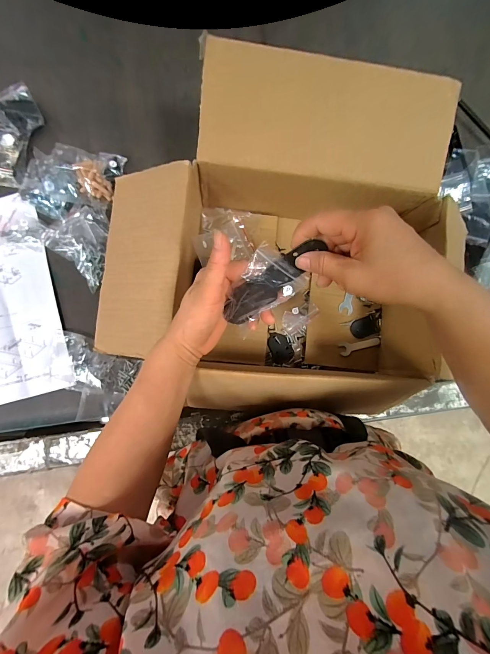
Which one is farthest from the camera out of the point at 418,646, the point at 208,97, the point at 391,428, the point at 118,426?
the point at 391,428

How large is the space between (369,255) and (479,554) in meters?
0.196

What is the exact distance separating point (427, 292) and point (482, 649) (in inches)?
7.42

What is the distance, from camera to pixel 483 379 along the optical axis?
241 millimetres

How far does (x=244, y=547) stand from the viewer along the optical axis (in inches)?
7.03

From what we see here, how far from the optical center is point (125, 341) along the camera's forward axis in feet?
1.160

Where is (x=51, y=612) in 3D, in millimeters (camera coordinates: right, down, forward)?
(-118, 174, 183)

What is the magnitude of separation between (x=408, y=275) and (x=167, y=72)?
541mm

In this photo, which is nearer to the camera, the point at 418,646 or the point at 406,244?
the point at 418,646

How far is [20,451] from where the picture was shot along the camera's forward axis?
0.431 metres

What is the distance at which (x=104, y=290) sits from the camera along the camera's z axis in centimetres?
38.6

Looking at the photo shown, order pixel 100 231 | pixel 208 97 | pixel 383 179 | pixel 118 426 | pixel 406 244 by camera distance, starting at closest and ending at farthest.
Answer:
pixel 406 244, pixel 118 426, pixel 208 97, pixel 383 179, pixel 100 231

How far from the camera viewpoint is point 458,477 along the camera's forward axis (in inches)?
53.99

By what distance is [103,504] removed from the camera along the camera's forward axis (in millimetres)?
252

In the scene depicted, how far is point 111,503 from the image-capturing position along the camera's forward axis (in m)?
0.254

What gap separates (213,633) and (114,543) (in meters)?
0.106

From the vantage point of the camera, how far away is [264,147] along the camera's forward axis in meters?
0.358

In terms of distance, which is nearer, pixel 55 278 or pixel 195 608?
pixel 195 608

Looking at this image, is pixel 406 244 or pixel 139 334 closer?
pixel 406 244

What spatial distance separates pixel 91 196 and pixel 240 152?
9.13 inches

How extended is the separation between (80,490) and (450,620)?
0.266m

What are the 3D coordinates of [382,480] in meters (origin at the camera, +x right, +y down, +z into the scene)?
(0.097, 0.108, 0.211)

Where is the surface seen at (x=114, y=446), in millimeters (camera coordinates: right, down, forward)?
(-118, 108, 270)
